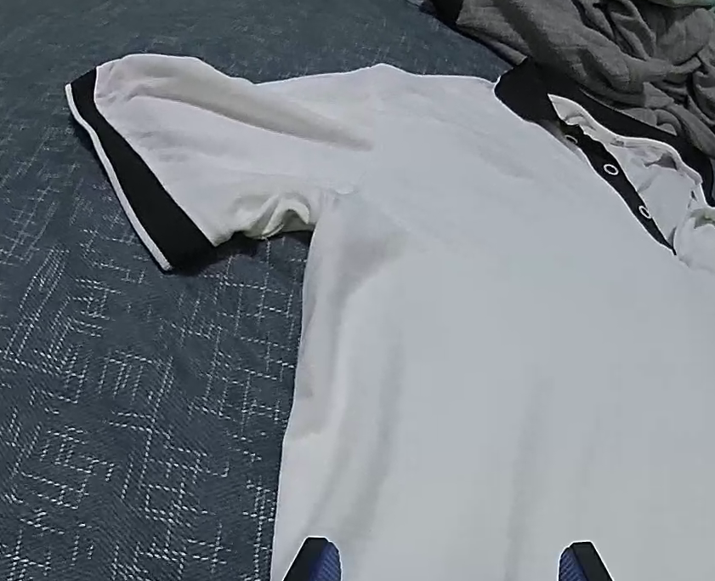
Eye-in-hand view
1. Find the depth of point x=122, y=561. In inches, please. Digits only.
4.6
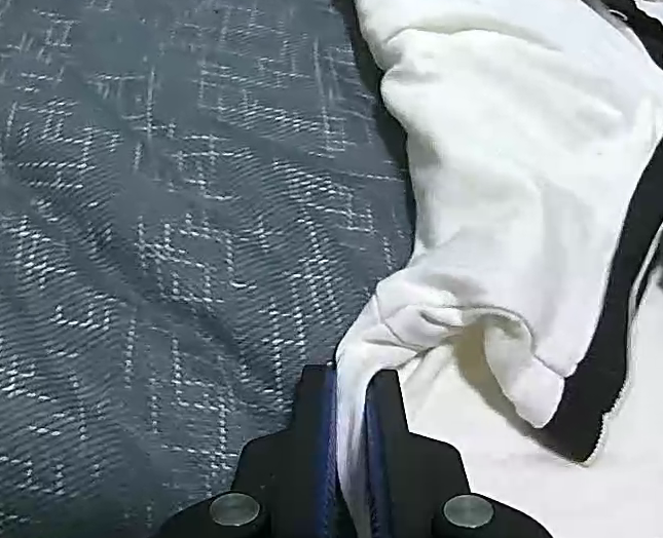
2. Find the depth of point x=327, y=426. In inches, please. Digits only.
4.0
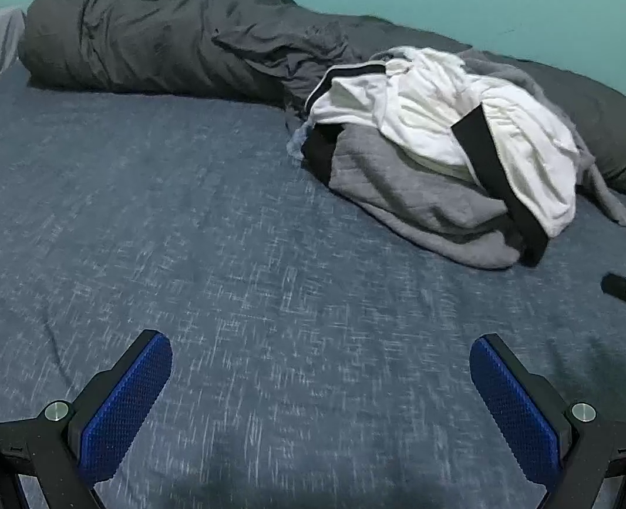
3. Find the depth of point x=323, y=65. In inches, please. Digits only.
20.3
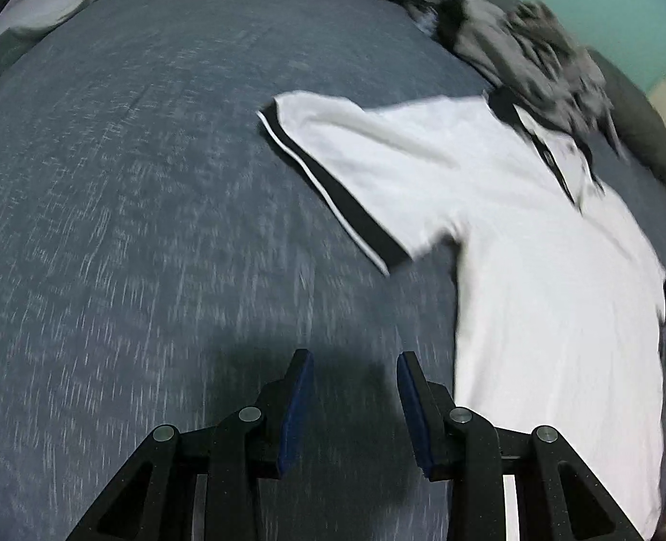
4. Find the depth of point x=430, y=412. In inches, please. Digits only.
3.1
